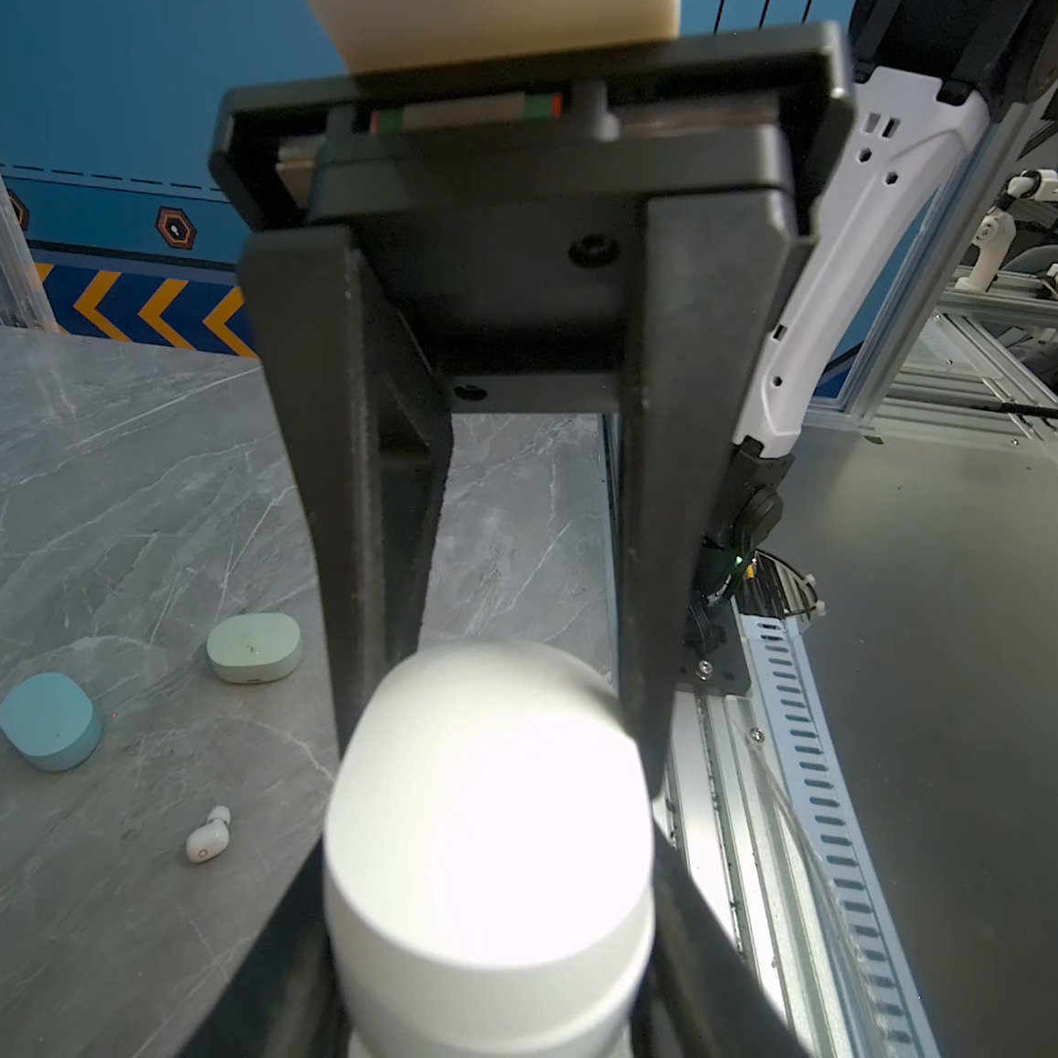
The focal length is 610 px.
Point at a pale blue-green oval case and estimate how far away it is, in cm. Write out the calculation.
Location: (47, 714)
Edge pixels: (20, 684), (82, 760)
Size in pixels = √((82 − 20)² + (760 − 684)²) = 98 px
Physical size ≈ 6.2 cm
Distance from the camera = focal length × physical size ÷ size in pixels = 610 × 6.2 ÷ 98 = 38.6 cm
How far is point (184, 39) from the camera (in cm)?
58.6
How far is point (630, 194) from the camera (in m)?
0.09
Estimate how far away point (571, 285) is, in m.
0.10
